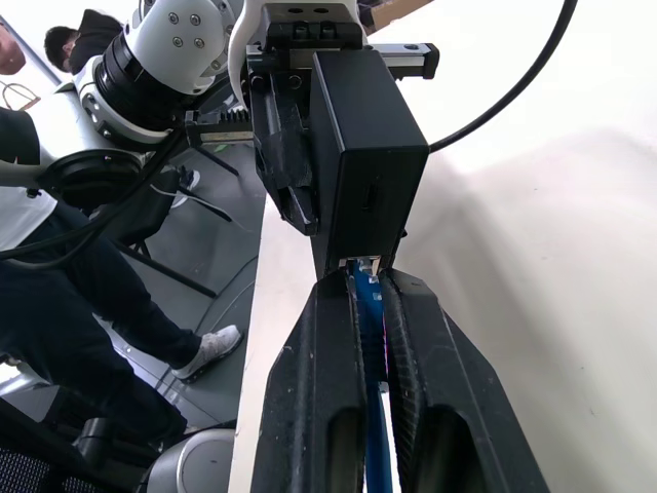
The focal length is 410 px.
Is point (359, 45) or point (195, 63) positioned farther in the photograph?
point (195, 63)

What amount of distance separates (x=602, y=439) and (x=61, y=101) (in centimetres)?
32.7

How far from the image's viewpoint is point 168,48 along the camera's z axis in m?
0.208

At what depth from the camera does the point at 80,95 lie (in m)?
0.238

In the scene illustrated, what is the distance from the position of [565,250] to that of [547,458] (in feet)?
0.335

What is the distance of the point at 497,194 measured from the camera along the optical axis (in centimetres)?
25.2

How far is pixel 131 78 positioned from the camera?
0.224 meters

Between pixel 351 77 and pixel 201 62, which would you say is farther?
pixel 201 62

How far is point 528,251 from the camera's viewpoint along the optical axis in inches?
8.46

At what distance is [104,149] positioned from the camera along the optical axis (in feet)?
0.817

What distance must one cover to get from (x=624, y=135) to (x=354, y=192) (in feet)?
0.775

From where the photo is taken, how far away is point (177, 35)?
0.203 metres

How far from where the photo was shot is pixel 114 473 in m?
0.497

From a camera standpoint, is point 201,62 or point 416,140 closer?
point 416,140

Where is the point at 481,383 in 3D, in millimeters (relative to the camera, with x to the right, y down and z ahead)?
(24, 21, 61)

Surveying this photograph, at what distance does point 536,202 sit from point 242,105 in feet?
0.567

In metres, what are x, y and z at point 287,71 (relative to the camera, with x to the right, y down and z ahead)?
(-0.011, -0.059, 0.136)
